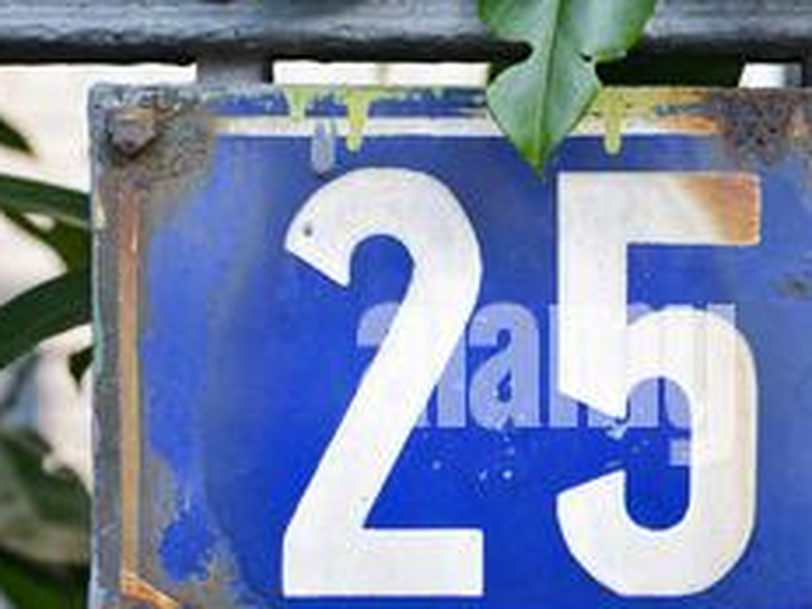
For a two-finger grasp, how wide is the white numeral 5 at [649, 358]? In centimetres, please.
Best guess: 4.1 centimetres.
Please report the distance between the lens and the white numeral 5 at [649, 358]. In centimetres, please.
I'd estimate 77.5 centimetres.
